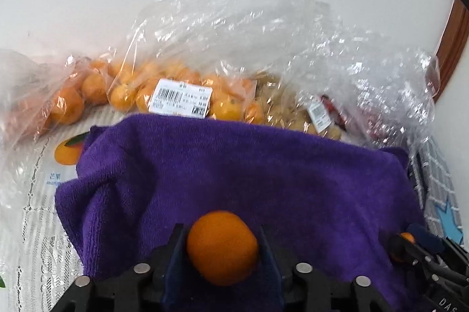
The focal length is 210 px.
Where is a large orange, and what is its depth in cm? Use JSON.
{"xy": [221, 244], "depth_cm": 9.8}
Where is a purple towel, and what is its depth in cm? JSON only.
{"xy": [151, 173], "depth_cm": 14.5}
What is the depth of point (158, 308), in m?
0.063
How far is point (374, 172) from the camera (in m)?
0.204
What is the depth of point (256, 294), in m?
0.117
